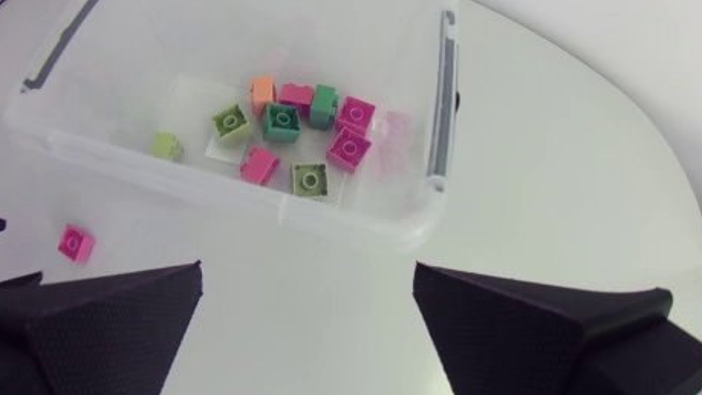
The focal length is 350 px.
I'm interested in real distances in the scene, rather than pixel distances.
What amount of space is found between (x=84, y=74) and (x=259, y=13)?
0.159m

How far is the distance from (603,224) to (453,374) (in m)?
0.412

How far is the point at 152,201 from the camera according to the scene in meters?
0.311

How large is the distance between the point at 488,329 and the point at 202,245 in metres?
0.293

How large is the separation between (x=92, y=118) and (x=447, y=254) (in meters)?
0.355

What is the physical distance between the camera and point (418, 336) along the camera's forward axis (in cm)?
30.9

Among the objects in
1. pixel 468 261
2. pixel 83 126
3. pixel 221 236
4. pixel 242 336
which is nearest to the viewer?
pixel 83 126

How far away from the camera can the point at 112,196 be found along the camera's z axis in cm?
30.6

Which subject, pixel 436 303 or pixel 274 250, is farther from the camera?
pixel 274 250

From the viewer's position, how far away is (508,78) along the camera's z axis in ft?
1.312

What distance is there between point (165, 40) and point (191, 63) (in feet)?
0.137

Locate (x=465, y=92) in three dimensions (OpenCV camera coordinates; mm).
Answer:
(138, -122, 385)

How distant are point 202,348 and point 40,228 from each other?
244 mm

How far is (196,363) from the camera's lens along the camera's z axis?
10.92 inches

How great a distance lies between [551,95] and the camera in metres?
0.404

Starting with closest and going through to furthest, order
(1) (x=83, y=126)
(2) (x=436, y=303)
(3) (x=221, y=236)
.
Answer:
(2) (x=436, y=303) → (1) (x=83, y=126) → (3) (x=221, y=236)

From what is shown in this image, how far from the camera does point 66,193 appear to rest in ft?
0.981

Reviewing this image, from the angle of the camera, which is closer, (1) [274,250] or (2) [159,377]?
(2) [159,377]

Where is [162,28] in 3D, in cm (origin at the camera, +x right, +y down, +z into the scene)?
(-18.2, -16.8, 27.8)

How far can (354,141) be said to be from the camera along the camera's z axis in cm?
33.0

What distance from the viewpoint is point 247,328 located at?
29.3cm

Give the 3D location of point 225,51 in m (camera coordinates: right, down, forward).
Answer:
(-0.122, -0.145, 0.307)
